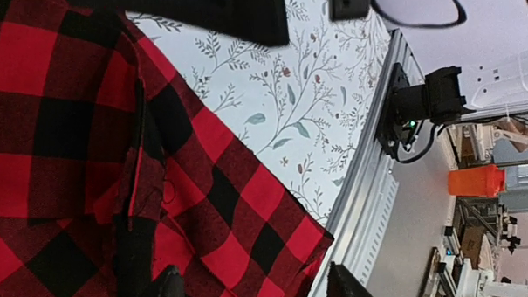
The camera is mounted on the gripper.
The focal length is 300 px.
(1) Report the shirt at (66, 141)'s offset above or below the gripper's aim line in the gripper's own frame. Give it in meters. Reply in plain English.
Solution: In the tool frame, the up-or-down offset from the tool line to the shirt at (66, 141) is 0.007 metres up.
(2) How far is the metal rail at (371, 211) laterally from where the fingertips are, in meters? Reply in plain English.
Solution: The left-right offset of the metal rail at (371, 211) with respect to the end effector is 0.173 metres right.
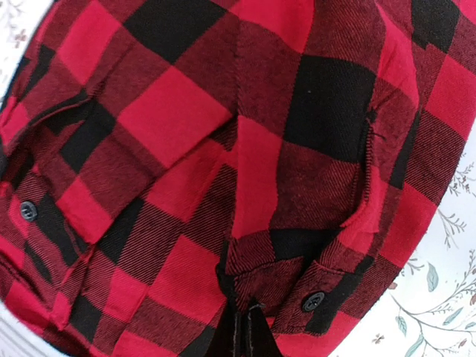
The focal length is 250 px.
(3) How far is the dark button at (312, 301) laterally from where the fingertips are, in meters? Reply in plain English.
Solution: The left-right offset of the dark button at (312, 301) with respect to the end effector is 0.031 metres right.
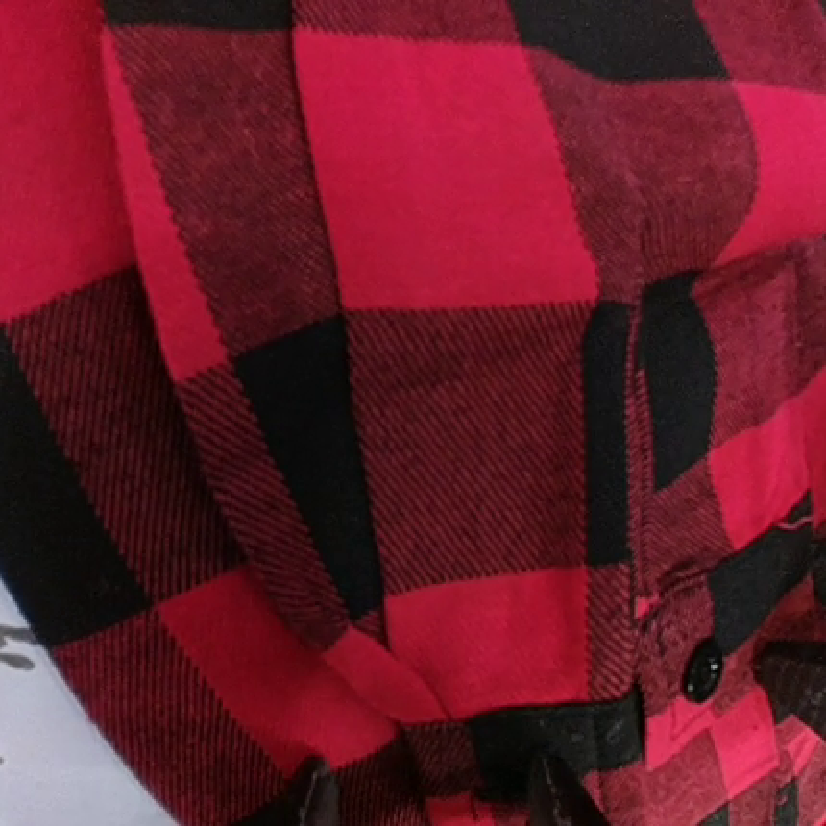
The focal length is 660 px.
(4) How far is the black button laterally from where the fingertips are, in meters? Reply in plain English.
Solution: The left-right offset of the black button with respect to the end effector is 0.051 metres right.
